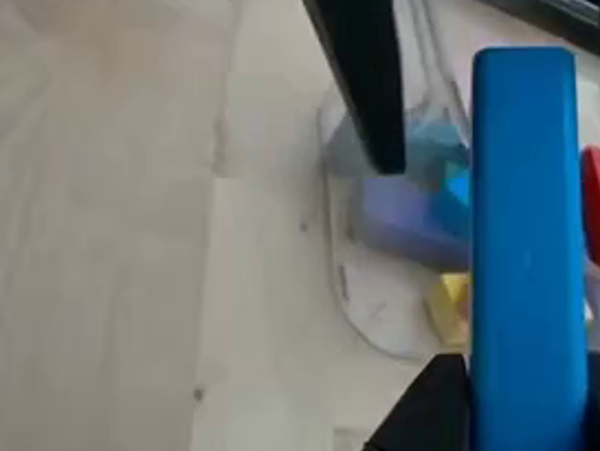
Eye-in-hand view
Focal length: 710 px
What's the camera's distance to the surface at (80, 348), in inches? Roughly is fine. approx. 9 inches
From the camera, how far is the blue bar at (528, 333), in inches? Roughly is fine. approx. 3 inches
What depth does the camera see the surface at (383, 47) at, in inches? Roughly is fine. approx. 4 inches
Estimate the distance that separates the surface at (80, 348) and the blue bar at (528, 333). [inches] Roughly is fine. approx. 7 inches
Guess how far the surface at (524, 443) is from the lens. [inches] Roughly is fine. approx. 3 inches
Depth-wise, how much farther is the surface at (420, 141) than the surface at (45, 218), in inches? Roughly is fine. approx. 2 inches
